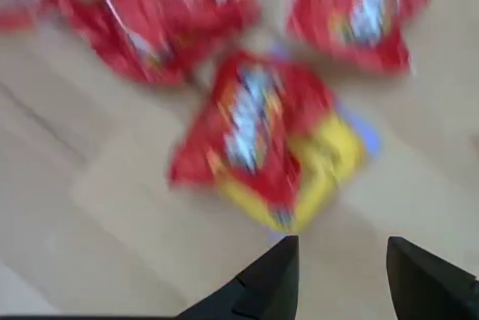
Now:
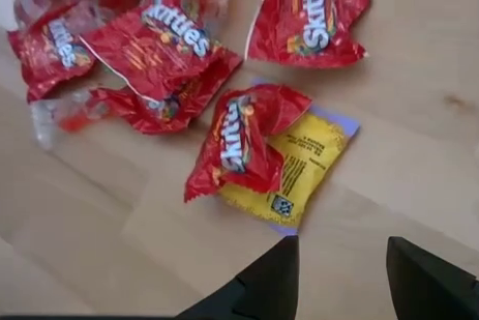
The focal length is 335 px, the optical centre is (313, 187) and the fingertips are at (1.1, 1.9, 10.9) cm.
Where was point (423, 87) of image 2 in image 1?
[455, 119]
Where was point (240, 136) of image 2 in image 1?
[255, 126]
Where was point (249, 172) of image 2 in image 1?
[261, 177]
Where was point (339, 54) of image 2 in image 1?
[384, 55]
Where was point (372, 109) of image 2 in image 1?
[398, 126]
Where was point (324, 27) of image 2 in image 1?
[377, 18]
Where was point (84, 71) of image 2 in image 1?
out of view
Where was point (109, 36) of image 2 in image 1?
out of view
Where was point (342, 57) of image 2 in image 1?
[385, 60]
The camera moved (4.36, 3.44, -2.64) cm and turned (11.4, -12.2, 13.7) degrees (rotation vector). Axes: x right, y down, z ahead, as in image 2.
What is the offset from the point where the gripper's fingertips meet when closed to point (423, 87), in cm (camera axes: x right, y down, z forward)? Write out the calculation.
Match in image 1: (455, 119)
Lens distortion: small
Without the rotation = (455, 119) rotated by (-11.4, 12.2, -13.7) degrees = (527, 139)
Shift in x = 527 - 423 = 104 px
Pixels from centre = 527 - 313 = 214 px
Depth = (focal length * move right - pixels from centre * move ahead) / shift = (335 * 4.36 - 214 * (-2.64)) / 104 = (1460.6 - (-564.96)) / 104 = 2025.56 / 104 = 19.5 cm
Right of the camera = (x - centre x) * depth / focal length = (423 - 313) * 19.5 / 335 = 6.4 cm
Down from the camera = (y - centre y) * depth / focal length = (87 - 187) * 19.5 / 335 = -5.8 cm
From the fingertips = (right, down, depth) - fingertips = (6.4, -5.8, 19.5) - (1.1, 1.9, 10.9) = (5.3, -7.7, 8.6) cm
Would closing now pinch that exact spot? no
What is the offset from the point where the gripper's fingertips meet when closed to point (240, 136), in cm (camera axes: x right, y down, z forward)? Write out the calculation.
Match in image 1: (255, 126)
Lens distortion: small
Without the rotation = (255, 126) rotated by (-11.4, 12.2, -13.7) degrees = (322, 200)
Shift in x = 322 - 240 = 82 px
Pixels from centre = 322 - 313 = 9 px
Depth = (focal length * move right - pixels from centre * move ahead) / shift = (335 * 4.36 - 9 * (-2.64)) / 82 = (1460.6 - (-23.76)) / 82 = 1484.36 / 82 = 18.1 cm
Right of the camera = (x - centre x) * depth / focal length = (240 - 313) * 18.1 / 335 = -3.9 cm
Down from the camera = (y - centre y) * depth / focal length = (136 - 187) * 18.1 / 335 = -2.8 cm
From the fingertips = (right, down, depth) - fingertips = (-3.9, -2.8, 18.1) - (1.1, 1.9, 10.9) = (-5.0, -4.7, 7.2) cm
Would closing now pinch that exact spot? no
